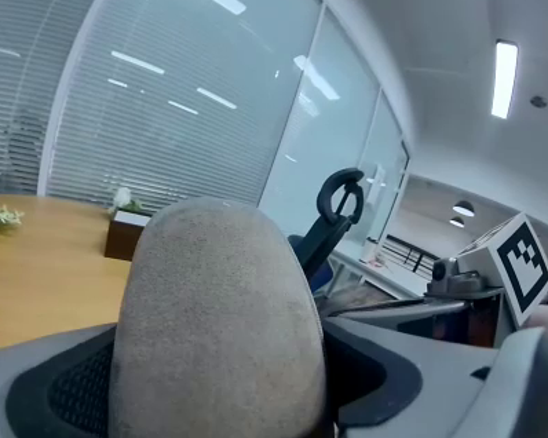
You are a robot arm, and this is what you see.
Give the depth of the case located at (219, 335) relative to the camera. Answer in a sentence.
The distance from the camera to the case located at (219, 335) is 6.5 cm.
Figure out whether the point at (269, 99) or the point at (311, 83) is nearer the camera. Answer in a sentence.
Of the point at (311, 83) and the point at (269, 99), the one in front from the camera's view is the point at (269, 99).
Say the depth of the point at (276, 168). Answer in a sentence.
The point at (276, 168) sits 124.8 cm from the camera.
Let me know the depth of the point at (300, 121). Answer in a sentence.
Along the camera's viewing axis, the point at (300, 121) is 127.3 cm out.
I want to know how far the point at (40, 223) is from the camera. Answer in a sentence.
As far as I can tell, the point at (40, 223) is 32.6 cm from the camera.
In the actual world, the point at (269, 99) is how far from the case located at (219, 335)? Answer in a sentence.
Going straight from the point at (269, 99) to the case located at (219, 335) covers 120.4 cm.
